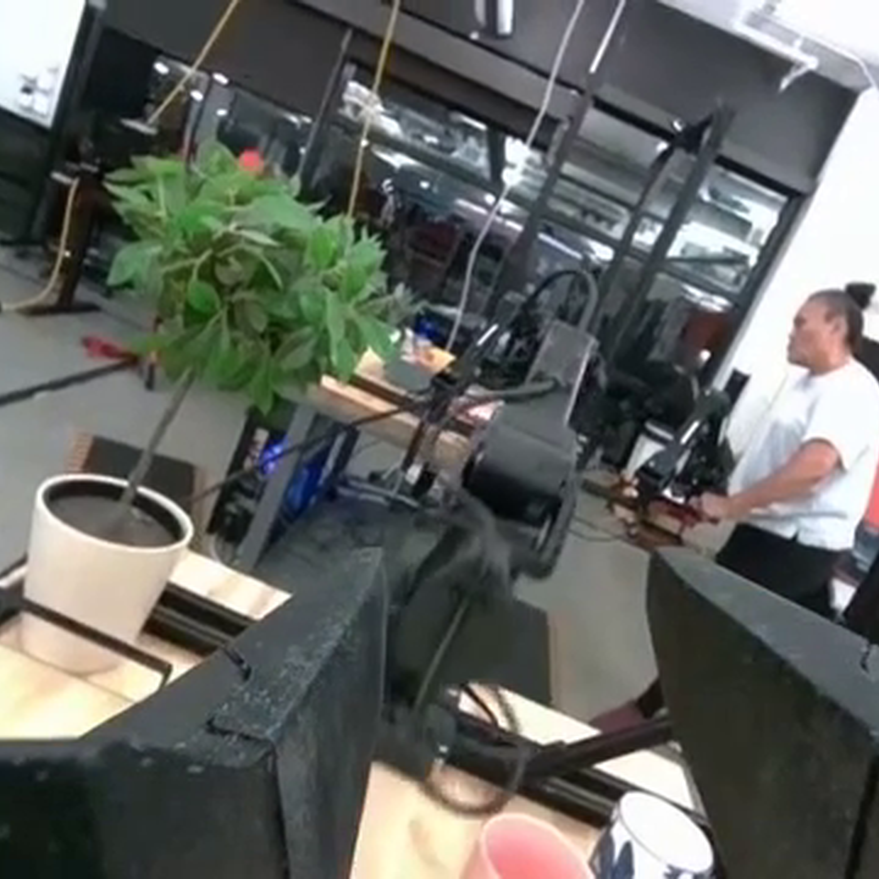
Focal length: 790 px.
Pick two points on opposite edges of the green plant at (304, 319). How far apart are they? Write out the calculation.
Physical span ≈ 19.5 cm
Edge pixels: (157, 327), (398, 314)
Span in the image = √((398 − 157)² + (327 − 314)²) = 241 px
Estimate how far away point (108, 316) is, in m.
4.762
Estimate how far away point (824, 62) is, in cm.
463.2
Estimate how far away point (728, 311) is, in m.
5.015
